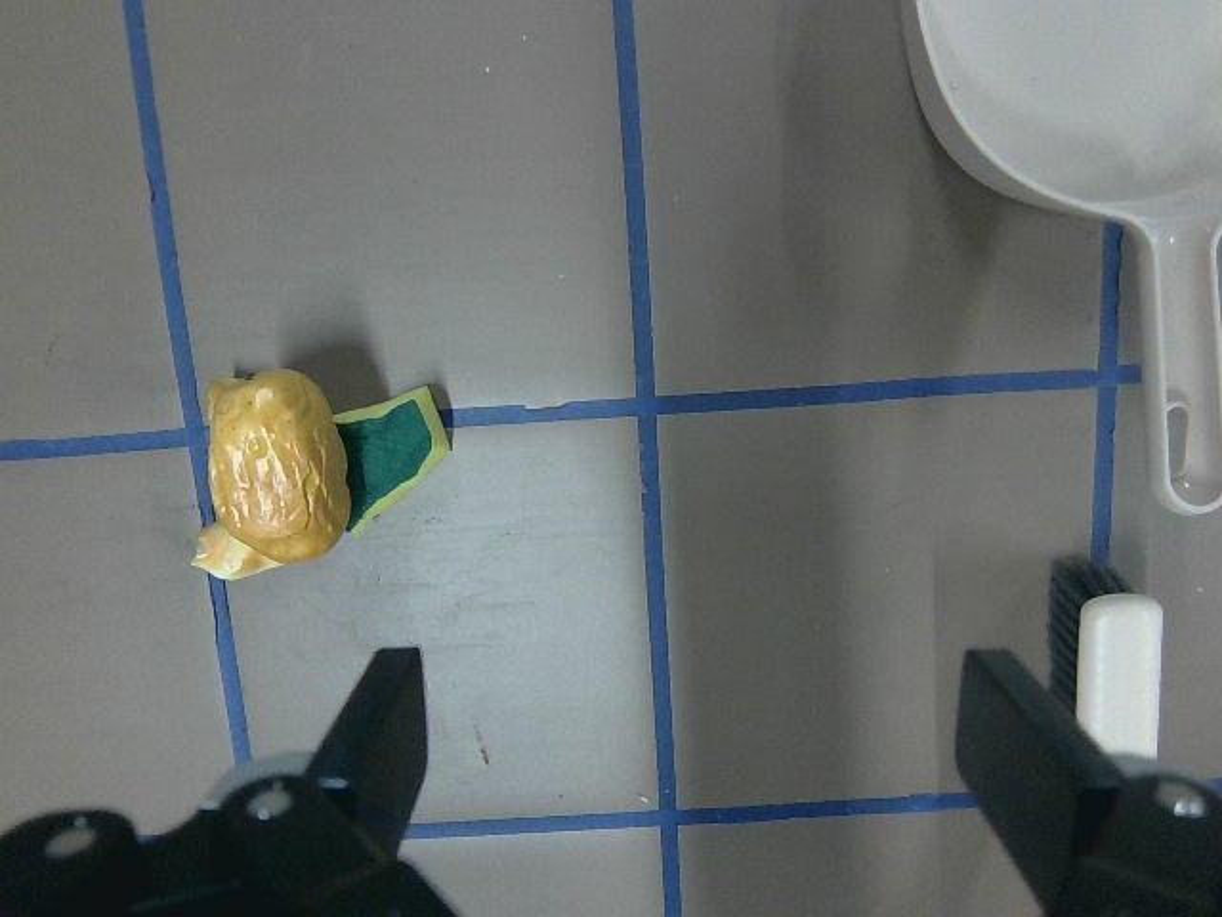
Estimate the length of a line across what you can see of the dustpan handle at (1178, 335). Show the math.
Actual size: about 12.6 cm
Edges: (1173, 221), (1186, 513)
Apparent size = sqrt((1186 - 1173)^2 + (513 - 221)^2) = 292 px
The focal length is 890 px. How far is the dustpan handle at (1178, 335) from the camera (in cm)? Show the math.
Depth = focal length * actual size / apparent size = 890 * 12.6 / 292 = 38.4 cm
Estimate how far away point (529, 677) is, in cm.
49.6
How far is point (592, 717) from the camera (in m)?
0.50
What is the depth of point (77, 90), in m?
0.44
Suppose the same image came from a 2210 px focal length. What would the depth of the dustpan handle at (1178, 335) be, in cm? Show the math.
Depth = focal length * actual size / apparent size = 2210 * 12.6 / 292 = 95.4 cm
